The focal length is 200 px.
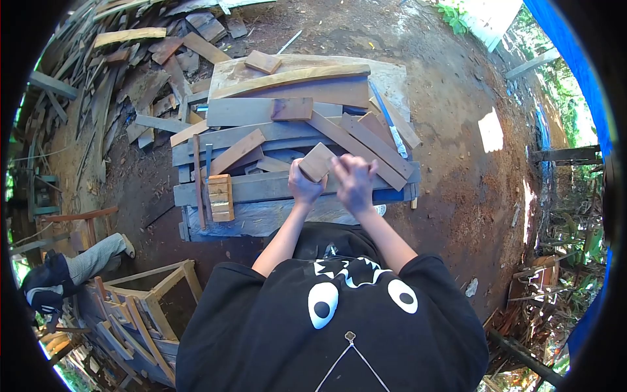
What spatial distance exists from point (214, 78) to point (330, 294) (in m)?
0.887

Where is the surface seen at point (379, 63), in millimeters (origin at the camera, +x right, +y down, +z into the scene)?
(301, -602, 695)

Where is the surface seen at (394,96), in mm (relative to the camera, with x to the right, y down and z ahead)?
(354, -446, 720)

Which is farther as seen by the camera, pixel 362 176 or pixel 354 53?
pixel 354 53

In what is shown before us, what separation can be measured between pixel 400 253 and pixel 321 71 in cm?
66.8

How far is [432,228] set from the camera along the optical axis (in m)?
1.434

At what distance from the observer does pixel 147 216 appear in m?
1.283

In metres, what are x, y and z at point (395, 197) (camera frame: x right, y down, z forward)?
(0.318, -0.011, 0.712)

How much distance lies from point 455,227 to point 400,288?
173.6 cm

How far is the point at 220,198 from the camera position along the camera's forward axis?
595 millimetres

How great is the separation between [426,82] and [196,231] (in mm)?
2071

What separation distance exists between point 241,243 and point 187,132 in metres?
0.894

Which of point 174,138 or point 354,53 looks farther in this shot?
point 354,53

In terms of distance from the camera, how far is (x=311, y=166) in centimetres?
44.6

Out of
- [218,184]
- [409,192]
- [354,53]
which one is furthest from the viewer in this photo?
[354,53]

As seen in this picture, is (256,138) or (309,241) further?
(256,138)

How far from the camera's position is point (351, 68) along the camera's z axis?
64.8cm

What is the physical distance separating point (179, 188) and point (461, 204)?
2056mm

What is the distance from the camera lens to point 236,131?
65.0cm

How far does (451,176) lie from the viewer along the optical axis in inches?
57.08

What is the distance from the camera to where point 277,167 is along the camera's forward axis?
0.679 metres

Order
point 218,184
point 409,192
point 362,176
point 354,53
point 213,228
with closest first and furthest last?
point 362,176 → point 218,184 → point 213,228 → point 409,192 → point 354,53

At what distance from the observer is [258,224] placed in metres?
0.664
